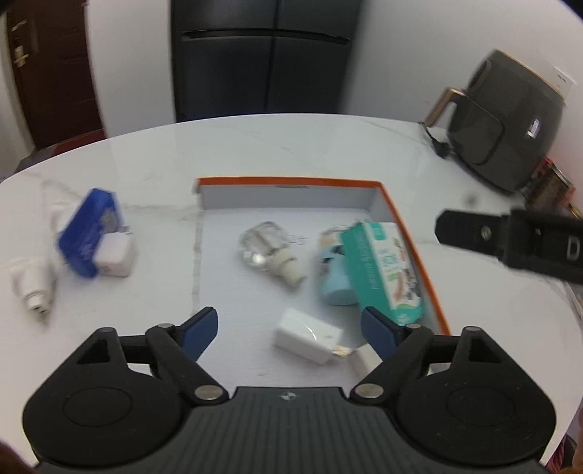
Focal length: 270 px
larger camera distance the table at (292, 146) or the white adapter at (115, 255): The table.
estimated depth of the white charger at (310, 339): 8.0 in.
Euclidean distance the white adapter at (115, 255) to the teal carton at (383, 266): 10.2 in.
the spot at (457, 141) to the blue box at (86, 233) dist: 27.7 in.
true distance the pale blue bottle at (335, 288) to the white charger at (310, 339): 2.3 in.
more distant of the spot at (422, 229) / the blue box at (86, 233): The spot at (422, 229).
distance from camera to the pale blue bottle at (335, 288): 9.5 in.
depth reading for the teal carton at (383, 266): 8.5 in.
